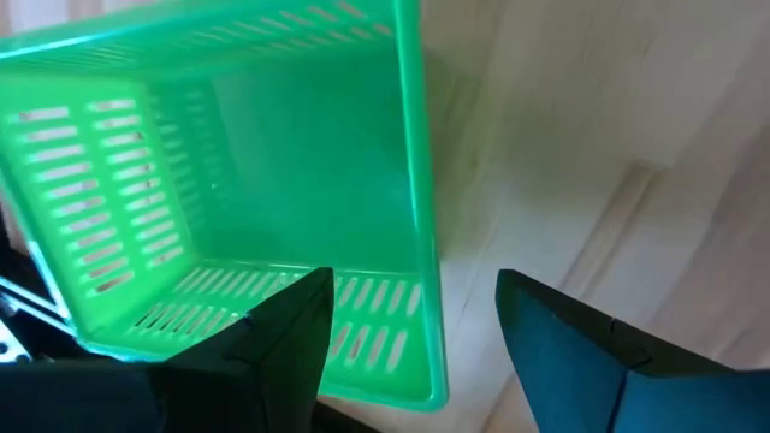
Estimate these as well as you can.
Input: Up or down in my own frame, to aim at the green basket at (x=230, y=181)?
Output: Up.
Input: Quick check: fingertips to the green basket, along the approach axis, how far (m)?
Output: 0.071 metres.
Input: Estimate how far the green basket sits to the left or right of the gripper tips. [m]
Output: Left: 0.080 metres.
